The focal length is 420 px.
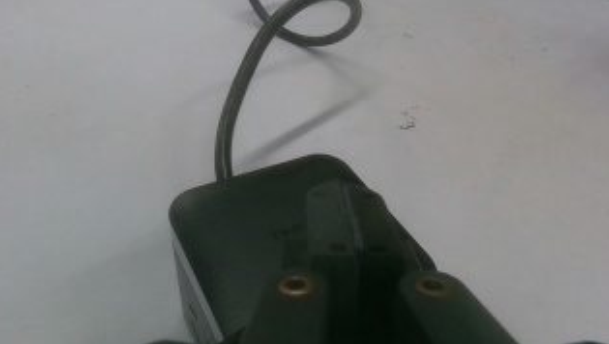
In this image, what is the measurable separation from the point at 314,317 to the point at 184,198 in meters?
0.067

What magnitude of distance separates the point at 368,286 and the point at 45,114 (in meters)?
0.218

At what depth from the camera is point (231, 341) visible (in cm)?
6.8

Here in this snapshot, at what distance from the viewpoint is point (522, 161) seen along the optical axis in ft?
0.815

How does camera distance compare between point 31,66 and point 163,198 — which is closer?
point 163,198

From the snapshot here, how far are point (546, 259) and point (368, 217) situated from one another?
0.147 m

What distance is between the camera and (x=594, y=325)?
6.72 inches

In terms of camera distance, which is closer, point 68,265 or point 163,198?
point 68,265

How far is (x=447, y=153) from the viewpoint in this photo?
244mm

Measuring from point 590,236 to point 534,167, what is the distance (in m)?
0.052

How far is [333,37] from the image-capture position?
0.295 metres

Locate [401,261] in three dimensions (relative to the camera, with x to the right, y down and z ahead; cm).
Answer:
(1.8, 1.7, 7.7)

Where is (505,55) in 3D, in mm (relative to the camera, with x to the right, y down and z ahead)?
(165, -96, 351)

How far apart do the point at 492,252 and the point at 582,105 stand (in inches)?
7.19

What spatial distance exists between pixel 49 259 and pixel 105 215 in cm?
2.8

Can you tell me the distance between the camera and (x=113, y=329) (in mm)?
146

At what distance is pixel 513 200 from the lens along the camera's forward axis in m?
0.222

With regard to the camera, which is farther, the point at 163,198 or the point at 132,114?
the point at 132,114

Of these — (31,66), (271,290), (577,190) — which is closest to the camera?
(271,290)

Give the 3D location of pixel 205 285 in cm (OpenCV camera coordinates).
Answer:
(-2.4, 2.7, 9.8)

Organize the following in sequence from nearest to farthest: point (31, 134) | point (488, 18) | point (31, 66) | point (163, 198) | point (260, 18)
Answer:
point (163, 198) → point (31, 134) → point (31, 66) → point (260, 18) → point (488, 18)

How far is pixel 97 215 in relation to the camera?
18.2 centimetres

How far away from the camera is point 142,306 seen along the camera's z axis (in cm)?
15.4
